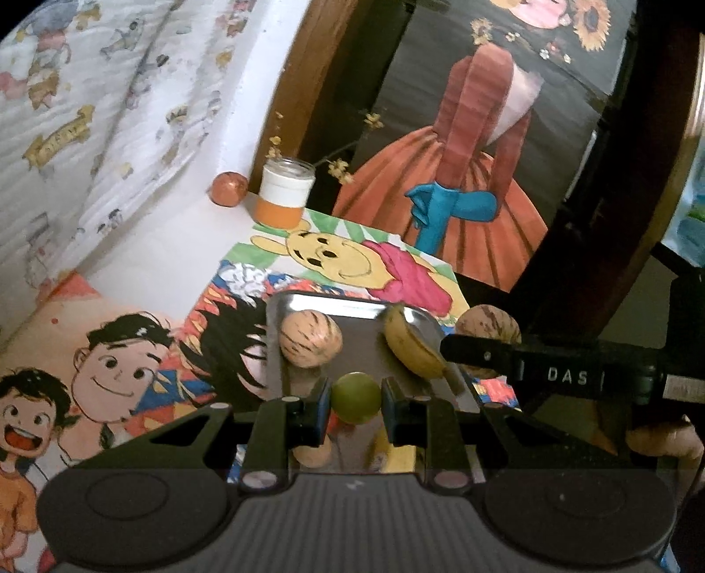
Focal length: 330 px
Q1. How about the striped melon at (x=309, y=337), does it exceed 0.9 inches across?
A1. Yep

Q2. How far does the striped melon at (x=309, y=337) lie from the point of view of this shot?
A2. 10.5 inches

